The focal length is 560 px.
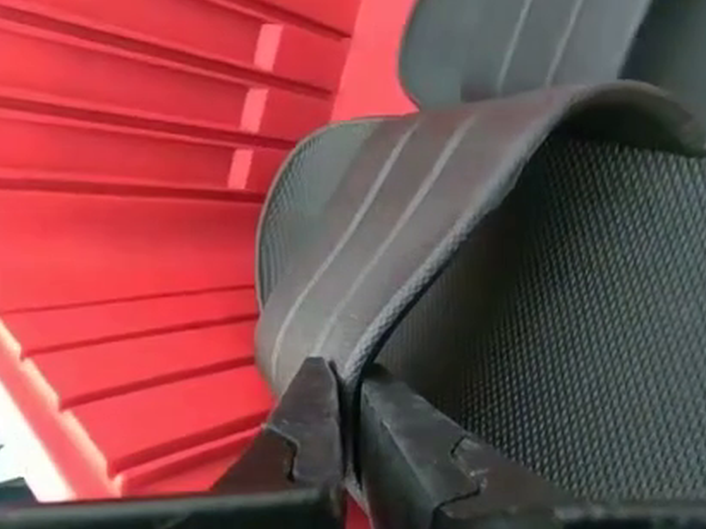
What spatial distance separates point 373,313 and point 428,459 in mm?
40

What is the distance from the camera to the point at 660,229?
0.461 feet

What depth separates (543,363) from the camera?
0.461 ft

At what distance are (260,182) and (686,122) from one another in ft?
0.744

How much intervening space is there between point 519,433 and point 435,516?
0.082 meters

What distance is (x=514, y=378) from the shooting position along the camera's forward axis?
14.1cm

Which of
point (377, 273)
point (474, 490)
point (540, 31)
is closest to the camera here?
point (474, 490)

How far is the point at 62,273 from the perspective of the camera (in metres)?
0.237

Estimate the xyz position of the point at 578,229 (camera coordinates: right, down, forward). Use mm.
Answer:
(56, -9, 145)

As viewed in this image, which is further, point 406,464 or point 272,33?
point 272,33

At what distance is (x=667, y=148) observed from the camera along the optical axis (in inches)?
5.60

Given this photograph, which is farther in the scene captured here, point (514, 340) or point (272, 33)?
point (272, 33)

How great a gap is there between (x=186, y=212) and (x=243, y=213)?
0.119 ft

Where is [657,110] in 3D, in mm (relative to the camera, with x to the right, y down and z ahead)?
(69, -35, 135)

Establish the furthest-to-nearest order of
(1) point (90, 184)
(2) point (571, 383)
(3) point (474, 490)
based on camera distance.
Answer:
(1) point (90, 184), (2) point (571, 383), (3) point (474, 490)

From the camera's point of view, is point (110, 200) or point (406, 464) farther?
point (110, 200)

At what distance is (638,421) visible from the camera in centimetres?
13.0

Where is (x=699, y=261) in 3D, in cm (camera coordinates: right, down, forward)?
(8.0, 0.0, 13.7)

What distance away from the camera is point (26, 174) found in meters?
0.231

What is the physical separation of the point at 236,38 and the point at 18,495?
8.952 ft

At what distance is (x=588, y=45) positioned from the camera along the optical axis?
0.179 m

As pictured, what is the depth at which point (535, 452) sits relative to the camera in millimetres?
132

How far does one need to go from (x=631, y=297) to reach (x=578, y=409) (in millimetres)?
30
